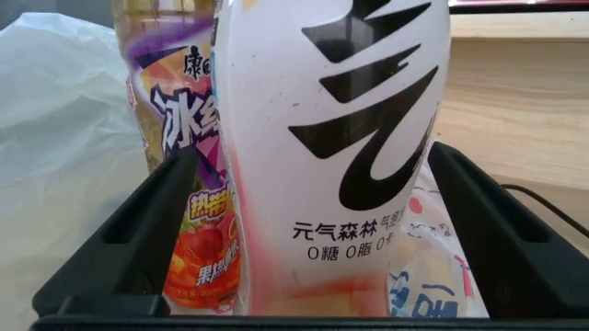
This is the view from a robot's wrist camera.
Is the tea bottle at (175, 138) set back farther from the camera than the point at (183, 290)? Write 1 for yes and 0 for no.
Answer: 0
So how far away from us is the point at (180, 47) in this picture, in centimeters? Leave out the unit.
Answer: 12.7
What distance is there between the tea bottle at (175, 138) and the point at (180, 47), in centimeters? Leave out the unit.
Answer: 4.2
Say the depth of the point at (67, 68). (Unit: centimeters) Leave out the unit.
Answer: 16.9
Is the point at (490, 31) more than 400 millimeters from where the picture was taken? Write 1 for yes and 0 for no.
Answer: 0
